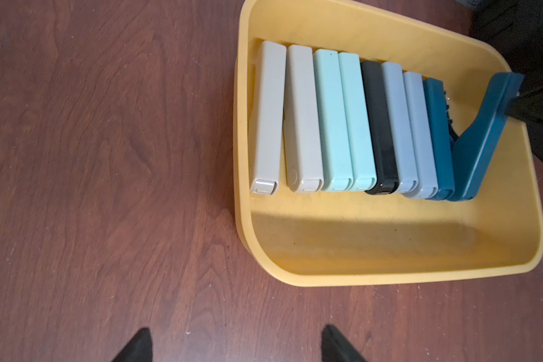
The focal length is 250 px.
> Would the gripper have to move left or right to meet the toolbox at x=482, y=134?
Right
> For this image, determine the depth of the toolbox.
28.0 cm
